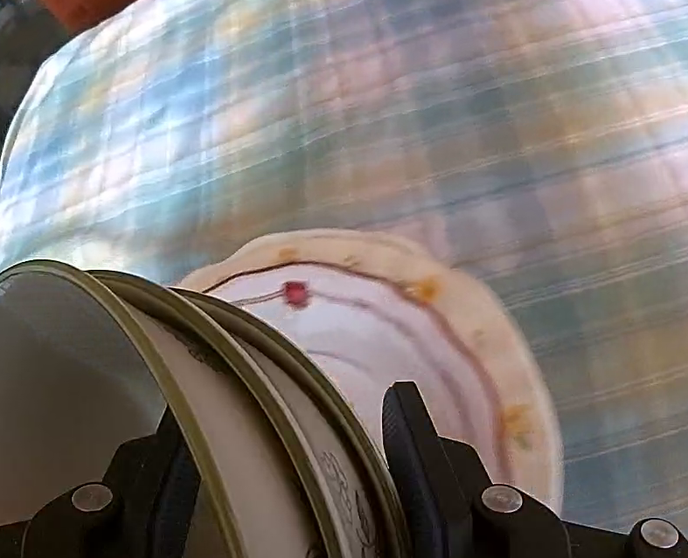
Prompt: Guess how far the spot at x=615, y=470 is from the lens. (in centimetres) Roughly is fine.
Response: 19

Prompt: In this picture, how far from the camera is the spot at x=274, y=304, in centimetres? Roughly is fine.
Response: 22

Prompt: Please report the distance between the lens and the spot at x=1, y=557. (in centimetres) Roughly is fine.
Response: 6

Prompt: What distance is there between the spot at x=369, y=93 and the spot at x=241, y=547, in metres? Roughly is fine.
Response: 0.28

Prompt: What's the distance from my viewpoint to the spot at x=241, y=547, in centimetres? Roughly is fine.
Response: 6

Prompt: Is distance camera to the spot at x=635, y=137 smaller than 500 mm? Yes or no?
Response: yes

